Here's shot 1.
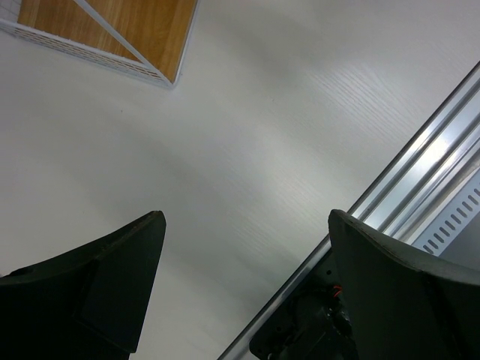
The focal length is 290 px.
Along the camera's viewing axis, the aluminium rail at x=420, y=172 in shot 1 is 37.5cm out.
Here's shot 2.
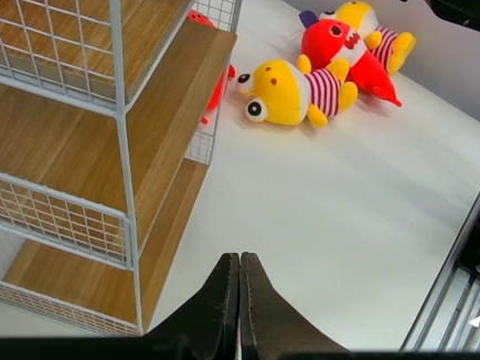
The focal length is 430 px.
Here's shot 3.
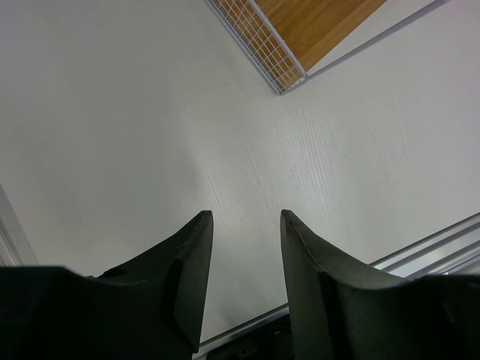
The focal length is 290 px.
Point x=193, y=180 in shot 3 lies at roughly 35.5cm from the camera.
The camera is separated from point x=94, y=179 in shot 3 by 32.9cm.
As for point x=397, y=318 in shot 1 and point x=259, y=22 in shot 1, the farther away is point x=259, y=22 in shot 1.
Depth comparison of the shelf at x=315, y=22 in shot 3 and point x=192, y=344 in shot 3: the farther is the shelf at x=315, y=22 in shot 3.
